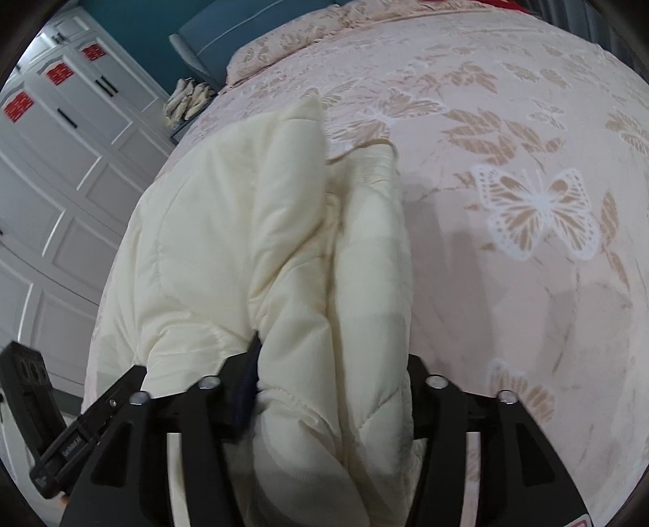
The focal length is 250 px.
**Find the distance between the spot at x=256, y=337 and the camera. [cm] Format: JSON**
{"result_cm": 10.0}

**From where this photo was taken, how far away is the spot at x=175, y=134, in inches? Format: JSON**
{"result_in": 53.5}

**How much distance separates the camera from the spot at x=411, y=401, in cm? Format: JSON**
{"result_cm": 7.4}

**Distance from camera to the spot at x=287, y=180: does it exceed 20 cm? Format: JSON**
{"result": false}

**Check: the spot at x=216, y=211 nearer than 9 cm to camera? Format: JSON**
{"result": false}

